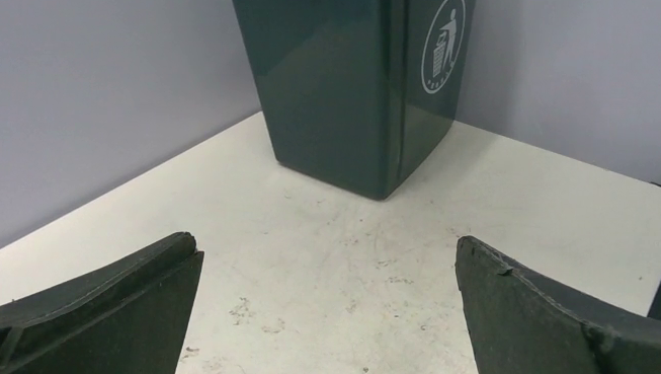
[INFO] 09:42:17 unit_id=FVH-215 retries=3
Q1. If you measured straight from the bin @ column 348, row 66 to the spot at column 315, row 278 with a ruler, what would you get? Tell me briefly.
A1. Looks like 10.0 inches.

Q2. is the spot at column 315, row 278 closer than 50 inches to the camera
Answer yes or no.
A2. Yes.

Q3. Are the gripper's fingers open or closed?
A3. Open

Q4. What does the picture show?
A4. A dark green bin with a white litter symbol stands on a scuffed pale surface near grey walls, with two dark gripper fingers in the foreground.

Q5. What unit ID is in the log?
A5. FVH-215

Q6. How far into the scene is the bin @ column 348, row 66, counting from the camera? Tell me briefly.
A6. Somewhere near 20.0 inches.

